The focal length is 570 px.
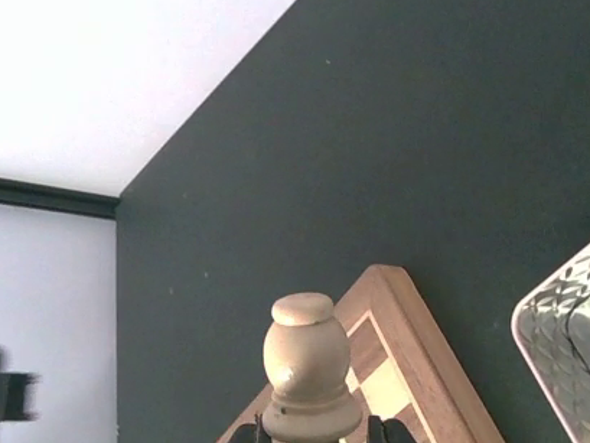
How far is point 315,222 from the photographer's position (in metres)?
0.440

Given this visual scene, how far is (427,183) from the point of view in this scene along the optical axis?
352 millimetres

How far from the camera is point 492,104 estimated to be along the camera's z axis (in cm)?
32.1

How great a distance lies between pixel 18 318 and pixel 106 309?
0.125m

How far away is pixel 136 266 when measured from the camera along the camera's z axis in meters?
0.754

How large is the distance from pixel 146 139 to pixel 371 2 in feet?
1.364

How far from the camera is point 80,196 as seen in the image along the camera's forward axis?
877 millimetres

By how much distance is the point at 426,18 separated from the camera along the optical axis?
375 mm

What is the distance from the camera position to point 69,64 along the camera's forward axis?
1.983 ft

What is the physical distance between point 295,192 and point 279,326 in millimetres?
388

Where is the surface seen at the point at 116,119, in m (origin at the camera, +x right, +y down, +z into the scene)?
(-0.220, -0.125, 0.705)

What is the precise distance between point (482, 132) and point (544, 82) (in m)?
0.042

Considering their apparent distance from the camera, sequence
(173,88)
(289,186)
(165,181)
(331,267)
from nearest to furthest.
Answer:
1. (331,267)
2. (289,186)
3. (173,88)
4. (165,181)

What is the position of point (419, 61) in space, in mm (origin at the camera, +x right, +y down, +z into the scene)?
(81, -104, 374)

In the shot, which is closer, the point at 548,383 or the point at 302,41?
the point at 548,383

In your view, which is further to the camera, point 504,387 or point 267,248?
point 267,248

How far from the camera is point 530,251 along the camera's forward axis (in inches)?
11.27

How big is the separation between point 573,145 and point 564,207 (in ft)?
0.101

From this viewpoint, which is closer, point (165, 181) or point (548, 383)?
point (548, 383)

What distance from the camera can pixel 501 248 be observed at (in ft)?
0.988

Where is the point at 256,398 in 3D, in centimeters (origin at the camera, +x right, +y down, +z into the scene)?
(-3.0, 13.8, 43.2)

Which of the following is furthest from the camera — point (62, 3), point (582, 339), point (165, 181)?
point (165, 181)
